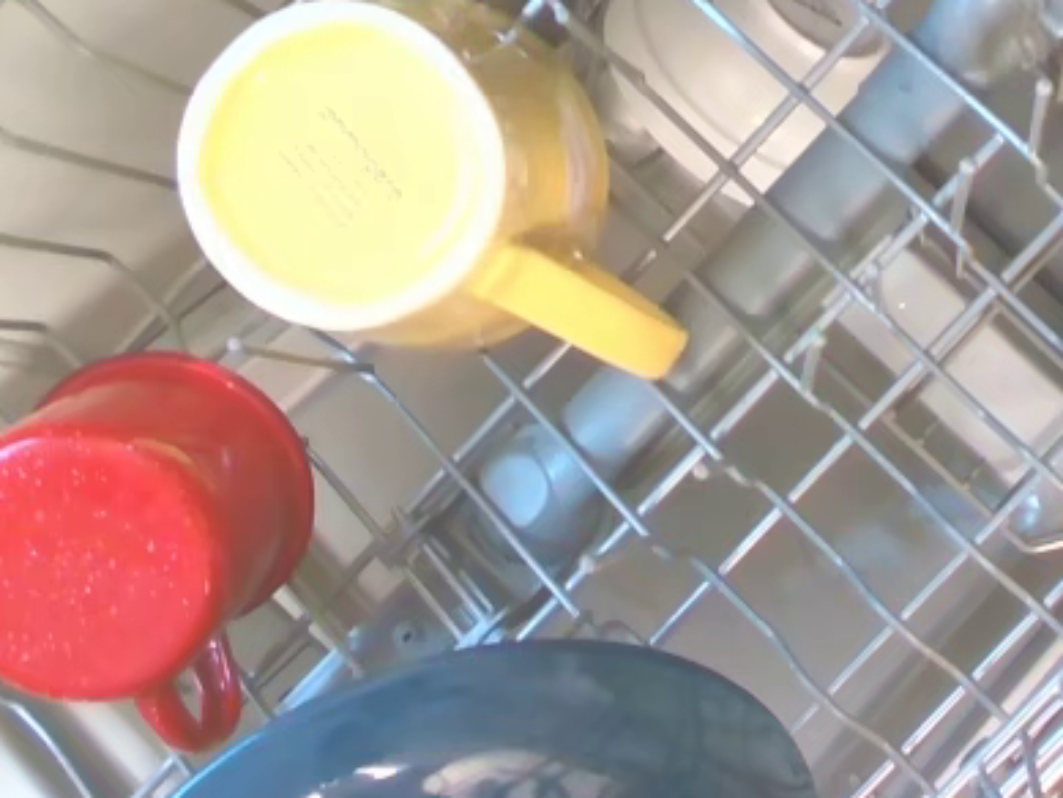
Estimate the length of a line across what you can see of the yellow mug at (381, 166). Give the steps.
Actual size ≈ 12.1 cm
Edge pixels: (179, 142), (605, 193)
Size in the image = √((605 - 179)² + (193 - 142)²) = 429 px
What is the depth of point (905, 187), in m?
0.498
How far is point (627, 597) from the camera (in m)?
0.537
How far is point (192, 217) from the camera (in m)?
0.409
